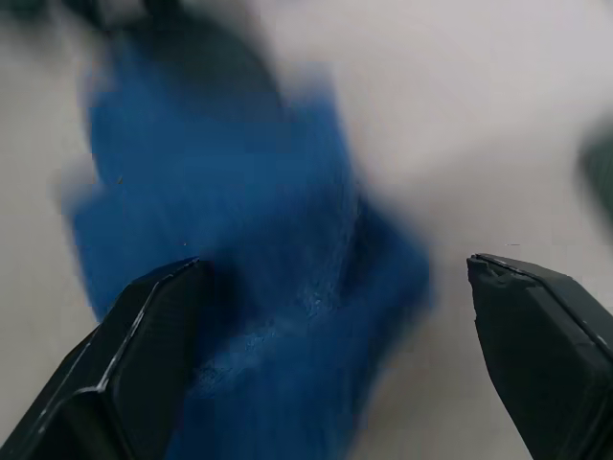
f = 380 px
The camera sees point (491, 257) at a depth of 9.1 cm.
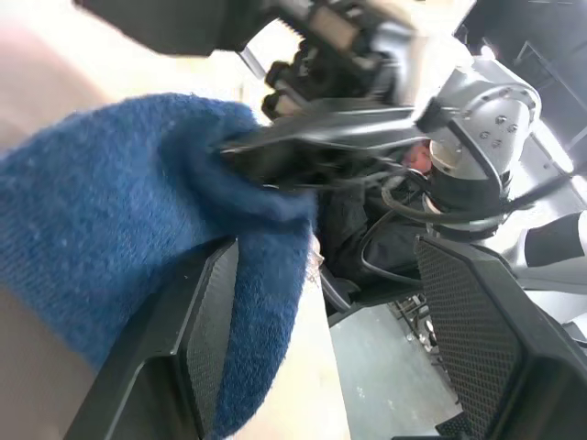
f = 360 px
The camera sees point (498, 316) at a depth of 6.3 cm.
